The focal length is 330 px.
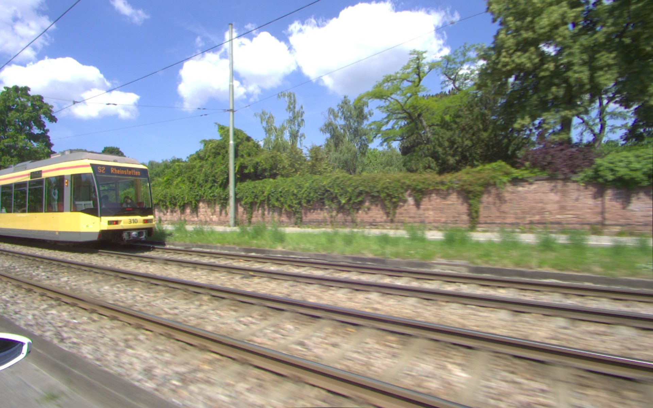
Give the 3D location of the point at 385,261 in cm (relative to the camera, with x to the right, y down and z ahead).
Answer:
(143, 119, 811)

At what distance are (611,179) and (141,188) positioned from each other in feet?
57.3

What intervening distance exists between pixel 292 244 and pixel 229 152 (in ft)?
39.2

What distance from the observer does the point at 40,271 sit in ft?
27.6

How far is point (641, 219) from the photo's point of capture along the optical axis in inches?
446

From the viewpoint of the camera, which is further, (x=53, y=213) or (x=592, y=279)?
(x=53, y=213)

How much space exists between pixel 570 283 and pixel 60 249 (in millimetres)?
16213

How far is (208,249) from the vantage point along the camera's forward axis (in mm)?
11808

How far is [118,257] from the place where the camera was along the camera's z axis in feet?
34.4

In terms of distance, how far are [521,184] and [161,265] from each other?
1292 centimetres

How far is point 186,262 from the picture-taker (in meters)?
8.79

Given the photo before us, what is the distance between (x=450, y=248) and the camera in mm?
8848

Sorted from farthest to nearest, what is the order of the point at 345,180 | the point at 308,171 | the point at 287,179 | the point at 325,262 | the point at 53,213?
the point at 308,171, the point at 287,179, the point at 345,180, the point at 53,213, the point at 325,262

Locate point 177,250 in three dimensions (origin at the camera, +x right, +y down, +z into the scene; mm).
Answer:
(-5170, 1330, 11547)

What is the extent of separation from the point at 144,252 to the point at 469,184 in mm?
12745

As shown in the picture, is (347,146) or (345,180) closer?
(345,180)

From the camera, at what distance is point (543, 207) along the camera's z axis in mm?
12686

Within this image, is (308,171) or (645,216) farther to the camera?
(308,171)

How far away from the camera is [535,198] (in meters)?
12.8

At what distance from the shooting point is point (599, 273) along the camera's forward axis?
19.9 ft

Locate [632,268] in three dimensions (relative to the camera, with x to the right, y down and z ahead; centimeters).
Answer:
(563, 103, 615)

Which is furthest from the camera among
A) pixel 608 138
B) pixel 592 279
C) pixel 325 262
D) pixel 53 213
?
pixel 608 138

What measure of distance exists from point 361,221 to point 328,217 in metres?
1.92
